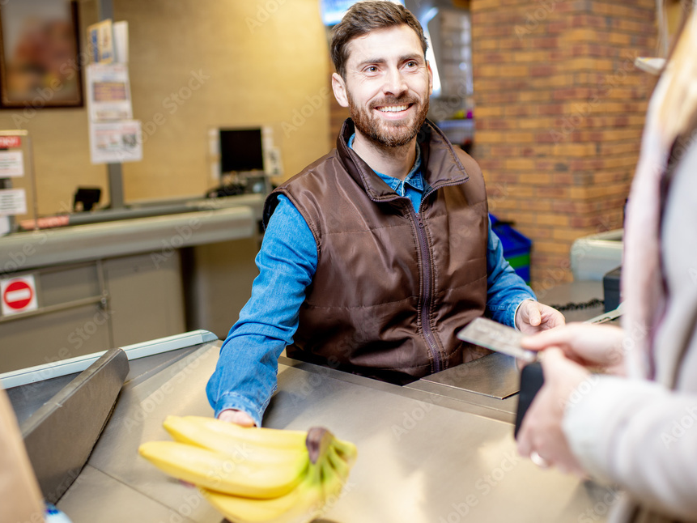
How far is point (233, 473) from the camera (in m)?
0.859
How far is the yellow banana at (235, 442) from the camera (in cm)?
92.4
